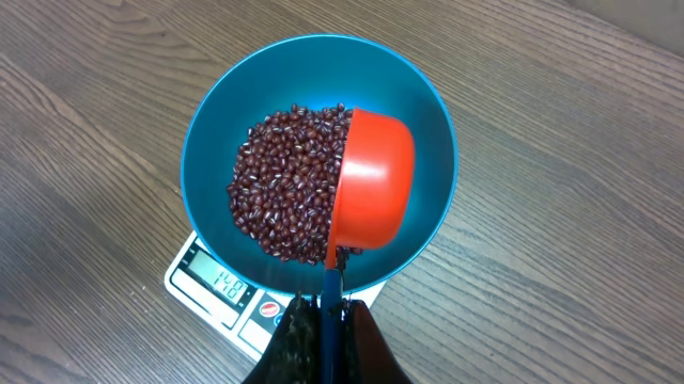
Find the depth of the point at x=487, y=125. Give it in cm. About 31.5 cm from the camera.
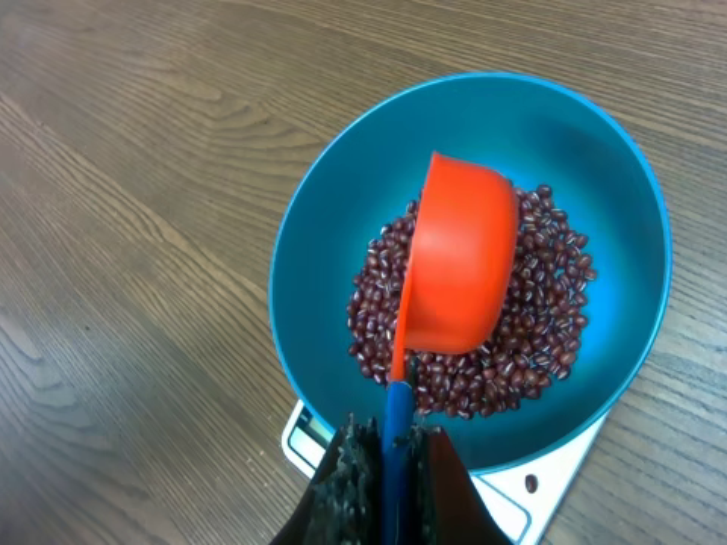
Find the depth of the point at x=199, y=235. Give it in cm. About 41.4 cm from the camera.
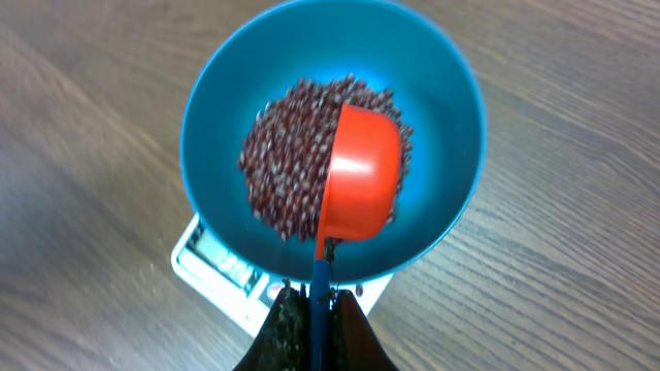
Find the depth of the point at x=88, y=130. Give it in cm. About 32.1 cm from the camera.
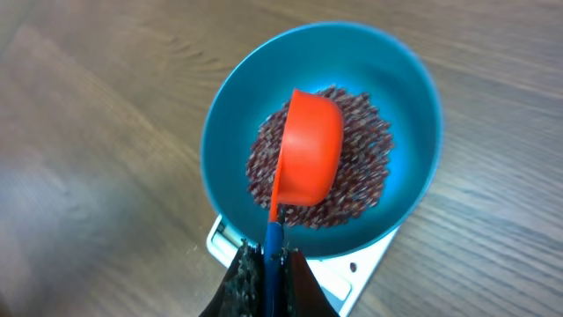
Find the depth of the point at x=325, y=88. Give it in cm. About 26.0 cm from the camera.
